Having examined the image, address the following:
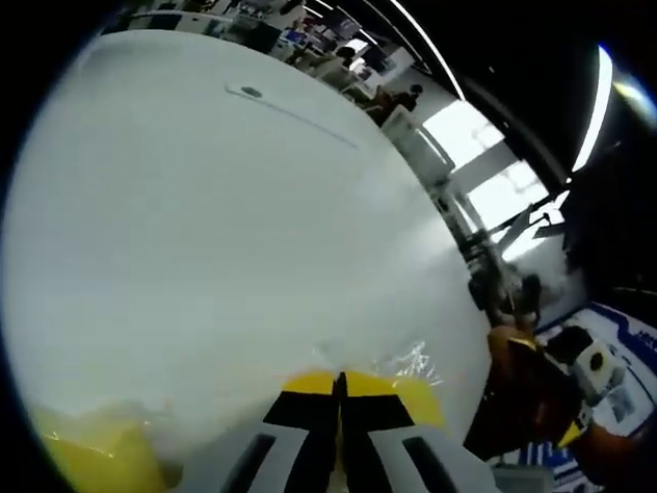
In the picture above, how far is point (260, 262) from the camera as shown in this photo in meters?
0.145

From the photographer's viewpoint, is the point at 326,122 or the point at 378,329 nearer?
the point at 378,329

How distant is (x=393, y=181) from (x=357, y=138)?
0.455 ft

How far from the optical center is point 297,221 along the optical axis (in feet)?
0.634

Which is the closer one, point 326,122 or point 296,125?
point 296,125

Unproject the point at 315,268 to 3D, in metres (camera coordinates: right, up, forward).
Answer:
(-0.010, -0.018, 0.176)

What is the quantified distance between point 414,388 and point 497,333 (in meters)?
0.524

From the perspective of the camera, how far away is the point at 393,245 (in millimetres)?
295

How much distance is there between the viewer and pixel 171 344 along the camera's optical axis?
0.081 metres

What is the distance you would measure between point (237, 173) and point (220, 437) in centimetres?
19.1

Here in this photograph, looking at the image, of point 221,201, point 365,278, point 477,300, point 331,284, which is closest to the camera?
point 221,201

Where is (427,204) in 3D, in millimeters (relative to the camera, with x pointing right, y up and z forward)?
(312, 139, 642)

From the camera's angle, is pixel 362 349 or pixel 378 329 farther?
pixel 378 329

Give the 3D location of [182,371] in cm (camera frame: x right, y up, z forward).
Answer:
(-7.3, -5.8, 7.7)

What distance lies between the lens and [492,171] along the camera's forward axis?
132.02 inches

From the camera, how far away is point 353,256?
0.220 meters

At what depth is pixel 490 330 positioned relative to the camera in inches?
19.76

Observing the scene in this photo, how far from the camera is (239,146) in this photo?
0.640ft

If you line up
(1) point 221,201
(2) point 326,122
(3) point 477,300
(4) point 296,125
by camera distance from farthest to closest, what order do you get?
1. (3) point 477,300
2. (2) point 326,122
3. (4) point 296,125
4. (1) point 221,201

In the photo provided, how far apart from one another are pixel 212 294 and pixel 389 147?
32.01 inches

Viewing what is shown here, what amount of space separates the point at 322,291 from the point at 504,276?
0.749 meters

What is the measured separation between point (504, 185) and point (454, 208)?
2752mm

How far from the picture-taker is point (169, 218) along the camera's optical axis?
11.4 centimetres
